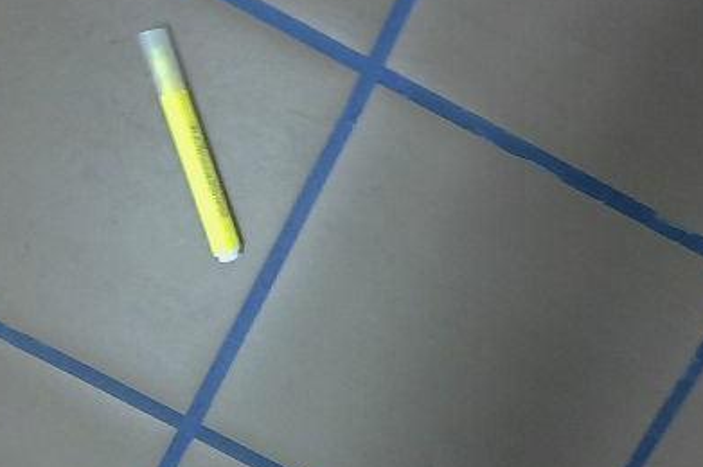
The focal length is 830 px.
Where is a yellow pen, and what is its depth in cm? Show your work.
Pixel: (187, 132)
Opposite edges: (151, 29), (231, 259)
Span in the image = √((231 - 151)² + (259 - 29)²) = 244 px
Real span ≈ 13.4 cm
Distance = focal length · real span / span in the image = 830 · 13.4 / 244 = 45.6 cm
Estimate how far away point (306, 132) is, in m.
0.468
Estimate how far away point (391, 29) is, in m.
0.457
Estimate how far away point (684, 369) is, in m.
0.483
